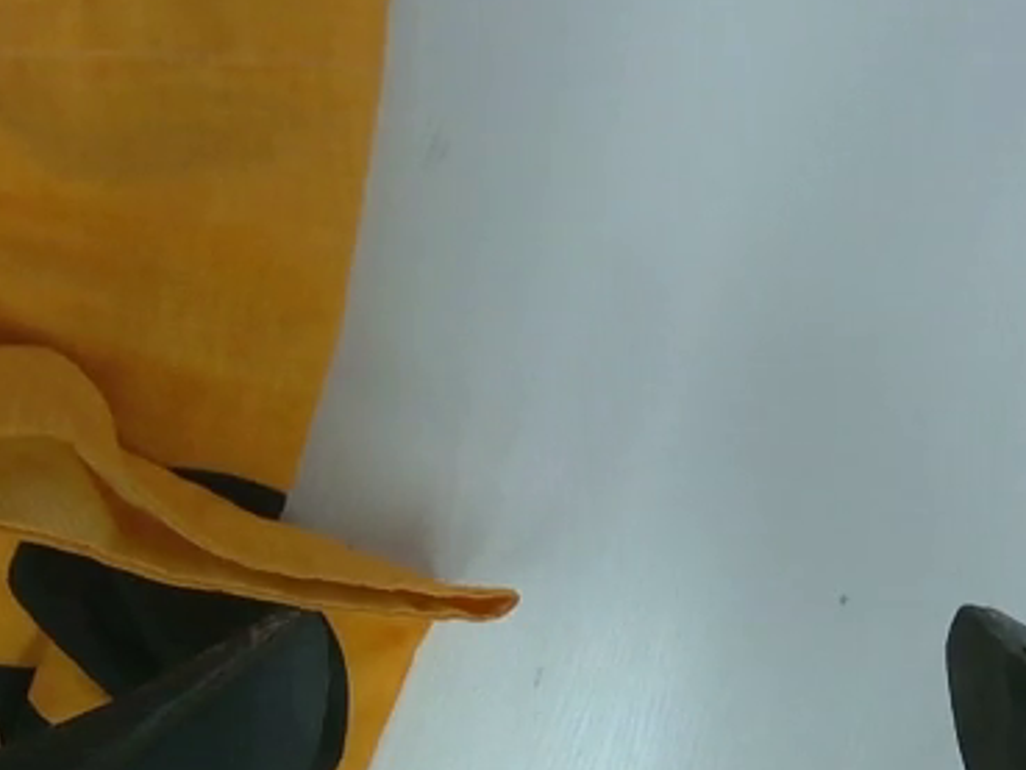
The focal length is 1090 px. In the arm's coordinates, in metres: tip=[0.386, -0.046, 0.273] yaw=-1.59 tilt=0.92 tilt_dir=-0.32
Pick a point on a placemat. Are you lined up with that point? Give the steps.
Placemat: at (29, 184)
Spot straight below the gripper: (378, 542)
Offset right in the image ≈ -0.107 m
Offset up in the image ≈ 0.111 m
Image right, in the arm's axes = (cos(yaw), sin(yaw)) = (cos(-1.59), sin(-1.59)) = (-0.019, -1.000)
Image up, in the arm's axes = (-sin(yaw), cos(yaw)) = (1.000, -0.019)
Move = offset right × image right + offset up × image up = -0.107 × (-0.019, -1.000) + 0.111 × (1.000, -0.019) = (0.113, 0.105) m
Goal = tip + move = (0.386, -0.046) + (0.113, 0.105) = (0.499, 0.059) m
Length of the move = √(0.113² + 0.105²) = 0.154 m
Lined up (within 0.02 m)? 0.154 ≥ 0.02, so no
